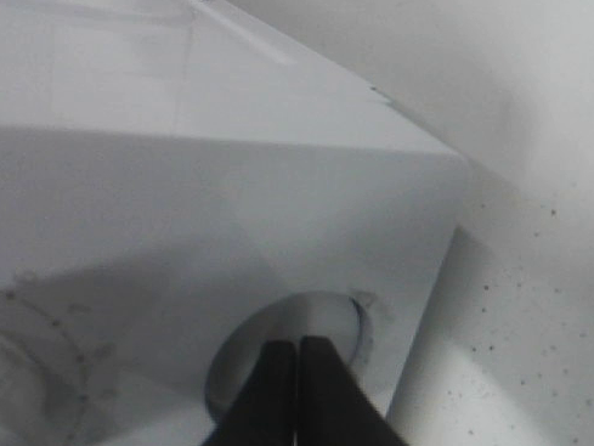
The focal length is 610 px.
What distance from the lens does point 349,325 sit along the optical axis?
4.94 inches

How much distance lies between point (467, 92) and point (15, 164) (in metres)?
0.100

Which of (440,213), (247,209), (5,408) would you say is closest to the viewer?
(5,408)

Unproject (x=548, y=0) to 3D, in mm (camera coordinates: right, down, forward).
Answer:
(49, -44, 121)

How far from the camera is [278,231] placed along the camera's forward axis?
10.6cm

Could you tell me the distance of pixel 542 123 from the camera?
121 millimetres

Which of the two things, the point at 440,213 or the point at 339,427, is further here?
the point at 440,213

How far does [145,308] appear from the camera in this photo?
0.099 meters

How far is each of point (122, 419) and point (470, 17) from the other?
0.370 ft

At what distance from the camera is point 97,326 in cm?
9.5

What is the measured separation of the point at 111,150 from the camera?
0.283 feet

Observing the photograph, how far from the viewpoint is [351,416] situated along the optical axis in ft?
0.288

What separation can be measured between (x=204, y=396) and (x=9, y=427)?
41 millimetres

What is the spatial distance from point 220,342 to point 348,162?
1.57 inches

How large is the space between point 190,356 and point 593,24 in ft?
0.307

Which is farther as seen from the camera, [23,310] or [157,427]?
[157,427]

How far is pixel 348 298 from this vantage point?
12.2 centimetres

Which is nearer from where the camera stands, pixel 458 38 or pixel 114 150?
pixel 114 150

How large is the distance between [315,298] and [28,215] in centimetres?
5.5

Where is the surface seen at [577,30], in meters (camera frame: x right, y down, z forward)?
(0.052, -0.036, 0.115)

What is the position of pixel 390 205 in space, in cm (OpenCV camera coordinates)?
(1.8, -0.3, 11.7)

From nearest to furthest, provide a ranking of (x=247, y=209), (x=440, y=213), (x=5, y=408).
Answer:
(x=5, y=408) < (x=247, y=209) < (x=440, y=213)

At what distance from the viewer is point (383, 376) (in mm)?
139
